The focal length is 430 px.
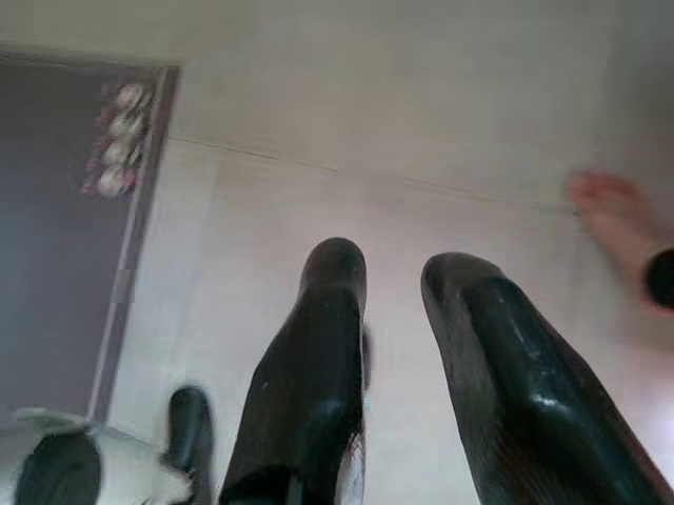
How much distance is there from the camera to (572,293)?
0.613 meters

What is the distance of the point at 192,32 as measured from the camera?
76.6 centimetres

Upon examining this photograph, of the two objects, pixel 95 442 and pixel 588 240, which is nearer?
pixel 95 442

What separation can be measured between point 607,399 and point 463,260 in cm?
3.5

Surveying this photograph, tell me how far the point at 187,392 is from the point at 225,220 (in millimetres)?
268

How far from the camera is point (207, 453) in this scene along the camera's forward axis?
570 mm

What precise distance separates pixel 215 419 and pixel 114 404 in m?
0.169

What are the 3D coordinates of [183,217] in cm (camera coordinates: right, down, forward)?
(-25.2, -4.4, 69.5)

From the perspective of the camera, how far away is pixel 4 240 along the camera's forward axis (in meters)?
0.740

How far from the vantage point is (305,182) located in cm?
68.5

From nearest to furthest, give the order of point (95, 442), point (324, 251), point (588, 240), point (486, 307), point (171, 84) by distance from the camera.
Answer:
point (486, 307) → point (324, 251) → point (95, 442) → point (588, 240) → point (171, 84)

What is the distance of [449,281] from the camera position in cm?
8.1

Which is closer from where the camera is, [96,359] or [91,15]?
[96,359]

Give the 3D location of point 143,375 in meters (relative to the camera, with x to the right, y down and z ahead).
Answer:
(-0.309, 0.209, 0.672)

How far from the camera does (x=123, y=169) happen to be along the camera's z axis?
2.360 ft

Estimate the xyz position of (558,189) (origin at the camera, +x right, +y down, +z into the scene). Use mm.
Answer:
(345, -84, 661)

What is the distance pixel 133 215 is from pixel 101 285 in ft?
0.417

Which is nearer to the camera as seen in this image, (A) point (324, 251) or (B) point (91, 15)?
(A) point (324, 251)

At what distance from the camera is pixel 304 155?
0.696 m

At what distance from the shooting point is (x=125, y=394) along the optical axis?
0.671 metres

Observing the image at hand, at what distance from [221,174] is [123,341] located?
31.4 cm

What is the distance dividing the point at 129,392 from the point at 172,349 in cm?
9.7

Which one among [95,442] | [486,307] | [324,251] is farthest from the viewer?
[95,442]
